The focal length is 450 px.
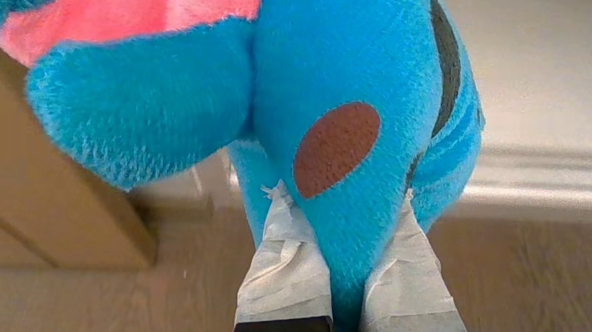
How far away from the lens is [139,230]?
2.171 ft

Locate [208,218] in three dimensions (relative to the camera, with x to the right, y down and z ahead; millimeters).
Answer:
(-158, 94, 788)

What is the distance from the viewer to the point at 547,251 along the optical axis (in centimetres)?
78.6

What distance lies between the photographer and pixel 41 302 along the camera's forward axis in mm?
709

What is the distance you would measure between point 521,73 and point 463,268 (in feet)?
1.380

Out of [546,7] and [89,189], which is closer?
[89,189]

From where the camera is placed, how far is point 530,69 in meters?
0.909

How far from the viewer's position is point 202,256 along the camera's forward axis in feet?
2.488

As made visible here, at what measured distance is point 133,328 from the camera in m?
0.692

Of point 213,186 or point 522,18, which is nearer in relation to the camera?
point 213,186

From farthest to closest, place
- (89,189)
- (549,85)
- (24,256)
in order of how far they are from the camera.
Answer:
(549,85), (24,256), (89,189)

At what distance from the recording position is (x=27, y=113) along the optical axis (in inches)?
15.09

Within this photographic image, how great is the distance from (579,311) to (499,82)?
441 millimetres

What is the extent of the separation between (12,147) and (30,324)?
1.349ft

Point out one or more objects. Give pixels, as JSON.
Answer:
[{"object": "blue plush toy", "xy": [291, 61]}]

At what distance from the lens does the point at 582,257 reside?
78.2cm

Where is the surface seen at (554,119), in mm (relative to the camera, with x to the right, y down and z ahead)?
(484, -86, 844)

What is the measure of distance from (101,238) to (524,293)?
68.0 cm
